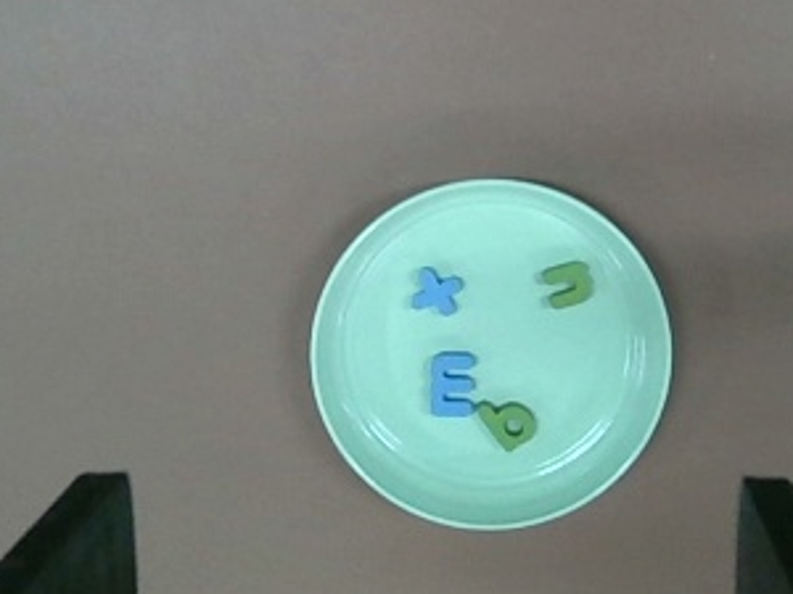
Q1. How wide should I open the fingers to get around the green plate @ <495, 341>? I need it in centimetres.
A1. approximately 19.9cm

